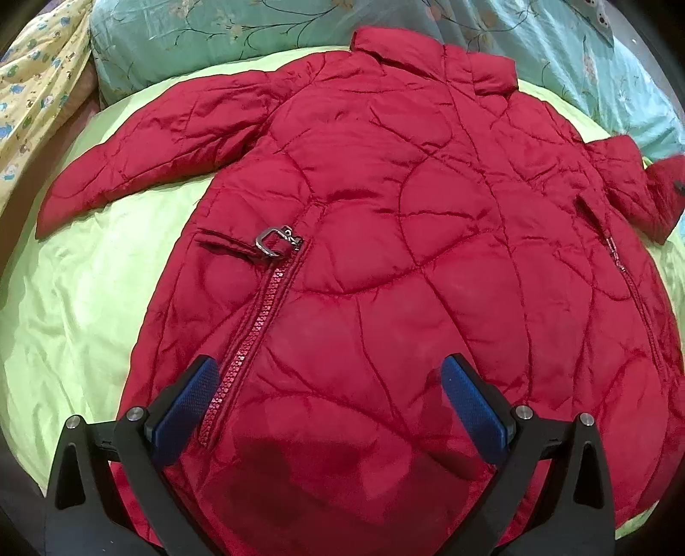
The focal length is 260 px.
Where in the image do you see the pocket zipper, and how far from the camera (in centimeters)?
(253, 334), 14.1 centimeters

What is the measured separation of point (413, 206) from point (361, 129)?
8.7 cm

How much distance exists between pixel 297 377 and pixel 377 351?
4.3 centimetres

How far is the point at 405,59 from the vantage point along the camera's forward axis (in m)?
0.252

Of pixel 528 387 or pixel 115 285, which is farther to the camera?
pixel 115 285

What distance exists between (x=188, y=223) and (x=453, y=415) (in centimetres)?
20.7

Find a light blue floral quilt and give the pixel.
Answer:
(240, 30)

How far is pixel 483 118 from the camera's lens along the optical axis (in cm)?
23.7

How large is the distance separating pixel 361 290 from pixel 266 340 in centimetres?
5.8

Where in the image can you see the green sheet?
(85,300)

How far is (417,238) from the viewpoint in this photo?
154mm

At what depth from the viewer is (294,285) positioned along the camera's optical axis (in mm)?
151

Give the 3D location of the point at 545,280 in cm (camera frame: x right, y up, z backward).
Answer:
(15.2, -0.1, -14.3)

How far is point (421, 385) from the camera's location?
12.0 centimetres

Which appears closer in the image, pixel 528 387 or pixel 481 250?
pixel 528 387

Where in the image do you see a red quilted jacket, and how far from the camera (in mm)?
(385,264), 147 mm

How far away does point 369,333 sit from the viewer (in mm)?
132

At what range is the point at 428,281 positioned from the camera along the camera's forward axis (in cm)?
14.3

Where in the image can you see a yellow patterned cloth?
[34, 81]

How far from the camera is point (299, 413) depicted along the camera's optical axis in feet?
0.389

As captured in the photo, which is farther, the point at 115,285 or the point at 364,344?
the point at 115,285

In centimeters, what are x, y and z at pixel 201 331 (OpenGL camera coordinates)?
(-7.3, -2.9, -13.5)
